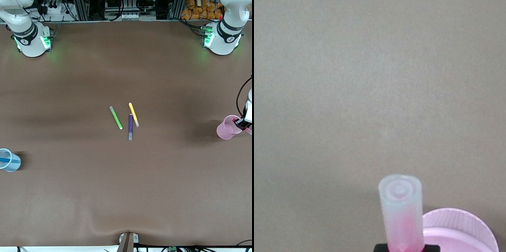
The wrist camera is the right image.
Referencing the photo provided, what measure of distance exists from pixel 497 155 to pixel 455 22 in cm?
11.7

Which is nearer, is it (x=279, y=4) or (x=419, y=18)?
(x=419, y=18)

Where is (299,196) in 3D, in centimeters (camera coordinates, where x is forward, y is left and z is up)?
(31.5, 7.0, -6.3)

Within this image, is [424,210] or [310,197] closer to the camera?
[424,210]

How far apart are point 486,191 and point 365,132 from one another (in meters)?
0.115

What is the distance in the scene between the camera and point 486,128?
0.277 meters

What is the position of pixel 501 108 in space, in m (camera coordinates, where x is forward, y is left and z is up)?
(0.276, -0.100, 0.015)

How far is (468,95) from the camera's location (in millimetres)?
284

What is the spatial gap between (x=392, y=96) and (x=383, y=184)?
0.179 m

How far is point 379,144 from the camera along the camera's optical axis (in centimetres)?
30.0

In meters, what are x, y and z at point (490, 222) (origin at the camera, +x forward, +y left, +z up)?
(0.269, -0.090, -0.079)

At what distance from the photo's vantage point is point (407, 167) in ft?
0.958

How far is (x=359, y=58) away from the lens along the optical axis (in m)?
0.312

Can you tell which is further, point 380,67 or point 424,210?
point 380,67

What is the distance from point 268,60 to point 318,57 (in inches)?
1.89

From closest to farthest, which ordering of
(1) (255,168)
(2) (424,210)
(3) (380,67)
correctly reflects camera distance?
(2) (424,210) < (3) (380,67) < (1) (255,168)

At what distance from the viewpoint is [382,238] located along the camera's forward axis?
292mm

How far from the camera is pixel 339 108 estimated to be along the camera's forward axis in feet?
1.026

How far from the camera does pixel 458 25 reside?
0.954 ft

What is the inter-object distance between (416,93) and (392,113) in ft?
0.089

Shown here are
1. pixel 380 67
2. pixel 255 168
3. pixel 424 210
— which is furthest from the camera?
pixel 255 168

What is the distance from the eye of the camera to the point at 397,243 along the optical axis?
136 millimetres

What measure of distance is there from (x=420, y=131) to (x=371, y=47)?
0.278 ft
